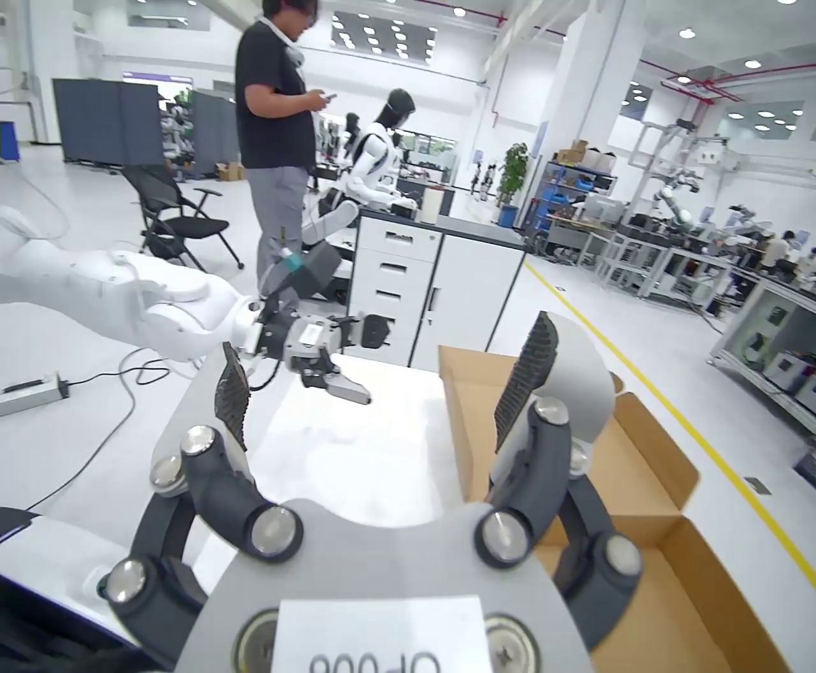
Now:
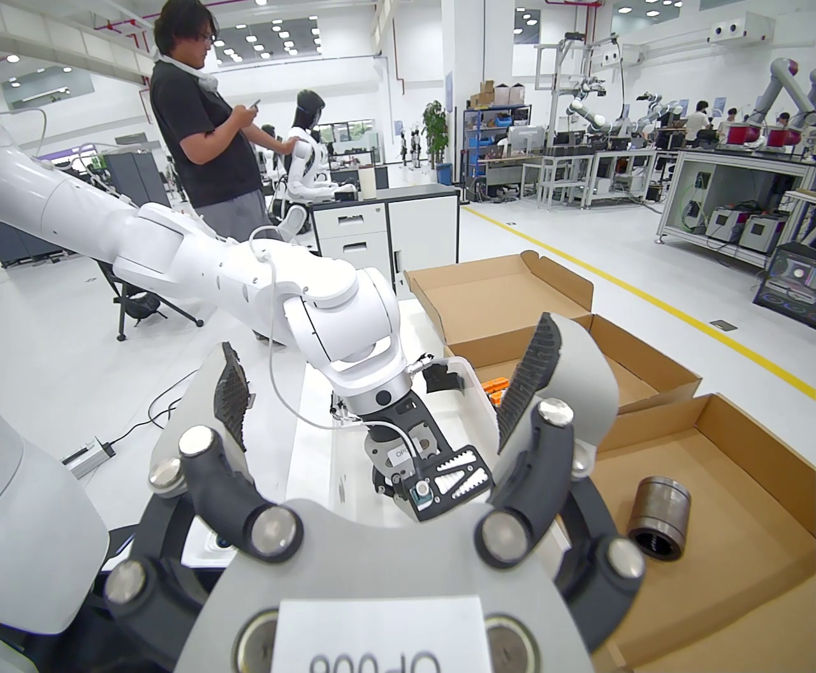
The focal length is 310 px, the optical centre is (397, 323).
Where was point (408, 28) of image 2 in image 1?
[520, 67]
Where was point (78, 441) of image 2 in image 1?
[38, 371]
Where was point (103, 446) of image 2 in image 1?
[60, 384]
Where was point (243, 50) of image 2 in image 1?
[358, 38]
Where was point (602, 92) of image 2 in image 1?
[695, 188]
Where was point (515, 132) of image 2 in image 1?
[593, 198]
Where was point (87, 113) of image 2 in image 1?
[192, 48]
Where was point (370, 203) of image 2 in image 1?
[426, 228]
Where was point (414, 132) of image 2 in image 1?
[491, 166]
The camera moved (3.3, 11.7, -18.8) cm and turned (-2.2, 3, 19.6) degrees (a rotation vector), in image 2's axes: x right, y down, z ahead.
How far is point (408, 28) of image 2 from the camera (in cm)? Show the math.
In image 1: (520, 67)
Lens distortion: too large to triangulate
Estimated depth ≈ 537.6 cm
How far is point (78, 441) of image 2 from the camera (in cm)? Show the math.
In image 1: (38, 371)
Lens distortion: too large to triangulate
Estimated depth ≈ 143.6 cm
